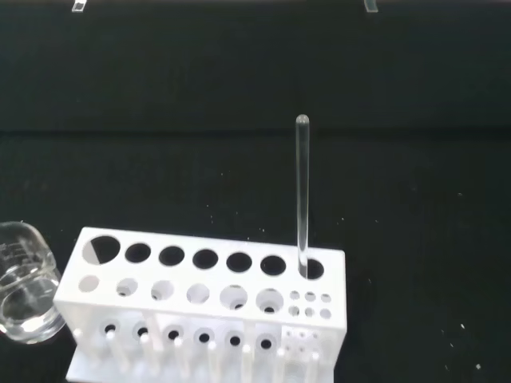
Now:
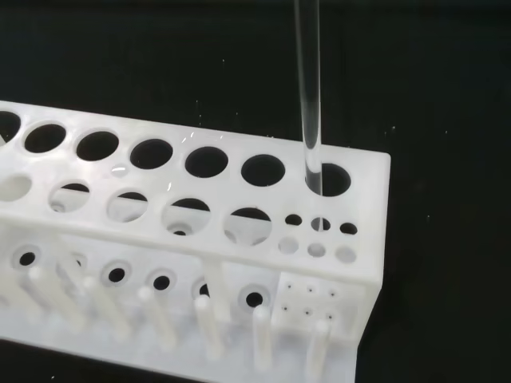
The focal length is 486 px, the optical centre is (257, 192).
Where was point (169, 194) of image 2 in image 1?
[221, 284]
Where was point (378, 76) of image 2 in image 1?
[330, 182]
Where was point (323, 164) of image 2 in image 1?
[308, 260]
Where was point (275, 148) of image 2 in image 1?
[279, 250]
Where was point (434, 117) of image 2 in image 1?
[369, 210]
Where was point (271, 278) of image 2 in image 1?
[276, 329]
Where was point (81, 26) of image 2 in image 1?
[114, 151]
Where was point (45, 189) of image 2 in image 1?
[146, 286]
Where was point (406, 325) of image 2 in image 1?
[361, 353]
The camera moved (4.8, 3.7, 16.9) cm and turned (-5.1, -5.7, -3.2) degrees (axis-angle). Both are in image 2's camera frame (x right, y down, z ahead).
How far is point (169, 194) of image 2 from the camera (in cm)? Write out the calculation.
In image 1: (221, 284)
Lens distortion: small
Without the rotation = (221, 284) rotated by (5.1, 5.7, 3.2) degrees = (266, 239)
Parallax in x = 266 - 169 = 97 px
Pixels from centre = 266 - 257 = 9 px
Depth = (focal length · move right - pixels from centre · move ahead) / parallax = (486 · 4.8 - 9 · 16.9) / 97 = (2332.8 - 152.1) / 97 = 2180.7 / 97 = 22.5 cm
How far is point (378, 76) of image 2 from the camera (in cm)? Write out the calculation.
In image 1: (330, 182)
Lens distortion: small
Without the rotation = (330, 182) rotated by (5.1, 5.7, 3.2) degrees = (383, 143)
Parallax in y = 143 - 76 = 67 px
Pixels from centre = 143 - 192 = -49 px
Depth = (focal length · move down - pixels from centre · move ahead) / parallax = (486 · 3.7 - (-49) · 16.9) / 67 = (1798.2 - (-828.1)) / 67 = 2626.3 / 67 = 39.2 cm
